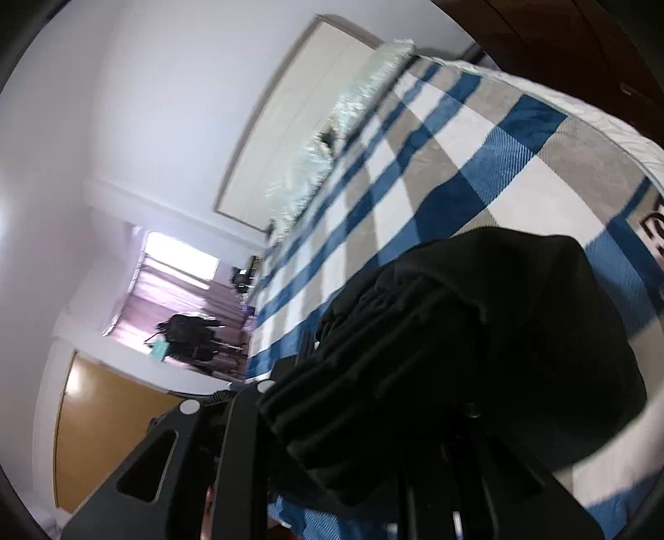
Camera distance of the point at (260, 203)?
1.99 m.

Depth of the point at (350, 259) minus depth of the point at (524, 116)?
0.47 m.

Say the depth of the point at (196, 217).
2.15 m.

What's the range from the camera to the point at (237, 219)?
2.10 m.

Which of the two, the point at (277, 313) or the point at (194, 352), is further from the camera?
The point at (194, 352).

